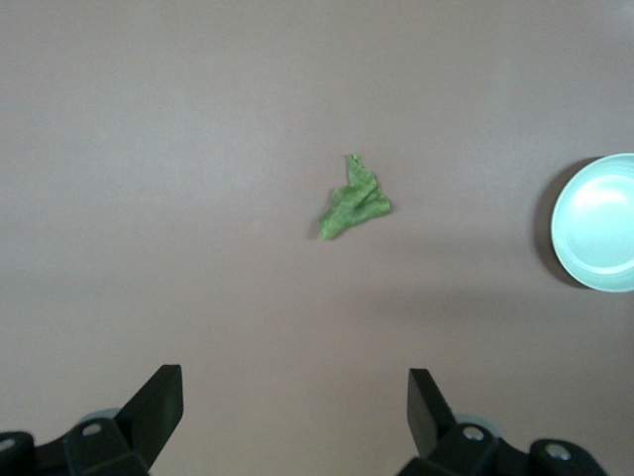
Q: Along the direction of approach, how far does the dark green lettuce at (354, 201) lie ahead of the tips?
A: 39.4 centimetres
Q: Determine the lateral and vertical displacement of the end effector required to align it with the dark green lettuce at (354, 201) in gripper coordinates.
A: right by 5.8 centimetres and up by 8.6 centimetres
